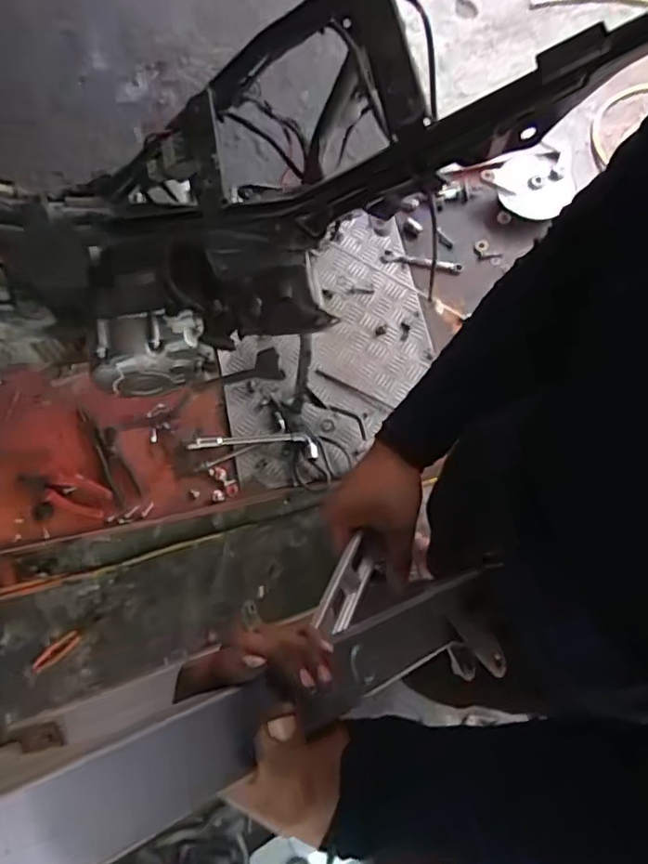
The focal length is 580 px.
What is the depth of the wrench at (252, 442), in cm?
104.6
